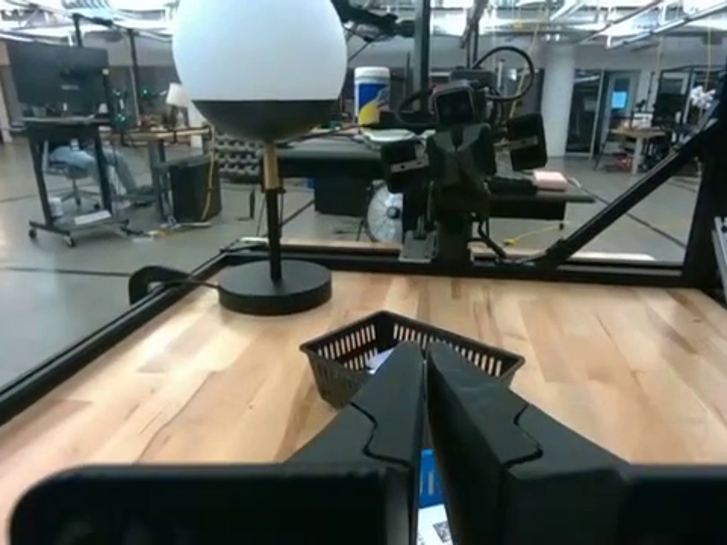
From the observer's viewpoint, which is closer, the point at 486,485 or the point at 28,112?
the point at 486,485

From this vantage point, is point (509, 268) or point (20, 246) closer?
point (509, 268)

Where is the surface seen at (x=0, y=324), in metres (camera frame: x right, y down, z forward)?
(-1.557, 0.225, 2.137)

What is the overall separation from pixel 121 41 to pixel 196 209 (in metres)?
1.408

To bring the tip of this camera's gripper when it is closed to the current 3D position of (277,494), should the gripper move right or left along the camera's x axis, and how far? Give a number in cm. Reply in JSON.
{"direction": "left", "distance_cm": 2.0}

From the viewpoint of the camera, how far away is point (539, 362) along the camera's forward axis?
45.2 cm

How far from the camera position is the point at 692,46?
3.274 m

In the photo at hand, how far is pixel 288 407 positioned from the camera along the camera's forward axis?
0.389m

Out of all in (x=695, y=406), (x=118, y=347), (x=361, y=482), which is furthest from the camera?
(x=118, y=347)

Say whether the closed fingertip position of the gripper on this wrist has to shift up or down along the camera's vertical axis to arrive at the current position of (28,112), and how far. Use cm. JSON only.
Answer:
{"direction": "up", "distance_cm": 108.9}

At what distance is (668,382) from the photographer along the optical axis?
41.8 centimetres

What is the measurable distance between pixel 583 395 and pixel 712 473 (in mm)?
413

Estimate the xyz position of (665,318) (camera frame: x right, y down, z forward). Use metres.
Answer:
(0.338, 0.052, 0.533)

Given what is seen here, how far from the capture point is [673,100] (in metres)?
3.380

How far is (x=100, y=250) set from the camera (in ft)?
9.693

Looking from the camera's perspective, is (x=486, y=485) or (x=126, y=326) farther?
(x=126, y=326)

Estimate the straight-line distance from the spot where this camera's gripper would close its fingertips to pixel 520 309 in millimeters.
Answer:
485

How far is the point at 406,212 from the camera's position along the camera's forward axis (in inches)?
29.40

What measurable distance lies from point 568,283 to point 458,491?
0.619 metres

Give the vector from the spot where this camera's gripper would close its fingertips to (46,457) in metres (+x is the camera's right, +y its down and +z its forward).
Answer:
(-0.225, 0.104, 0.221)

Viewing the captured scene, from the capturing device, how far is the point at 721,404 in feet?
1.265

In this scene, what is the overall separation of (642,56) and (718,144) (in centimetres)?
335.1

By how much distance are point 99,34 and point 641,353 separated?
4.376m

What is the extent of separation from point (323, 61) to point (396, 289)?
0.275 m

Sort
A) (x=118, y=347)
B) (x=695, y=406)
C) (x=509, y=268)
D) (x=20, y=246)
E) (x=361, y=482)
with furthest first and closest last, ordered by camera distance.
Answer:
1. (x=20, y=246)
2. (x=509, y=268)
3. (x=118, y=347)
4. (x=695, y=406)
5. (x=361, y=482)

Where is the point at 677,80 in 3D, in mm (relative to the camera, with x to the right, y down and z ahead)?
(2205, -1344, 3348)

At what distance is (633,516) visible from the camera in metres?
0.035
